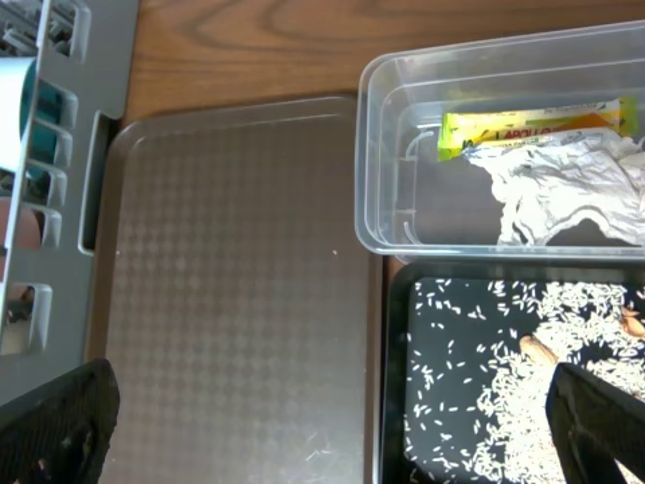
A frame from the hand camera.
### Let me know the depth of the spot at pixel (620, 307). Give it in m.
roughly 0.306 m

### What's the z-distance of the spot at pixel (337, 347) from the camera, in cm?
roughly 36.5 cm

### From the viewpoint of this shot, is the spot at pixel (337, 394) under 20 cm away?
no

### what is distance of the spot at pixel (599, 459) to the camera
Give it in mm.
roughly 82 mm

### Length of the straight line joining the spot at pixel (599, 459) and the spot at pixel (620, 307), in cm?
roughly 27.5 cm

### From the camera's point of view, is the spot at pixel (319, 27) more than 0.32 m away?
yes

